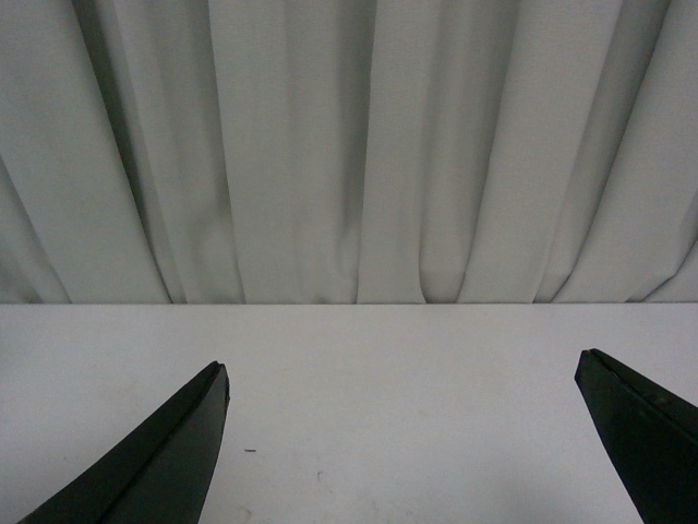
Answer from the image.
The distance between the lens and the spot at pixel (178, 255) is 50.8 centimetres.
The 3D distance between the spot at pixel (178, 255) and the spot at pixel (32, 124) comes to 18.8 centimetres.
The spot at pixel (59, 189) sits 45.6 centimetres from the camera.
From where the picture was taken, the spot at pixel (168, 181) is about 44.8 centimetres away.
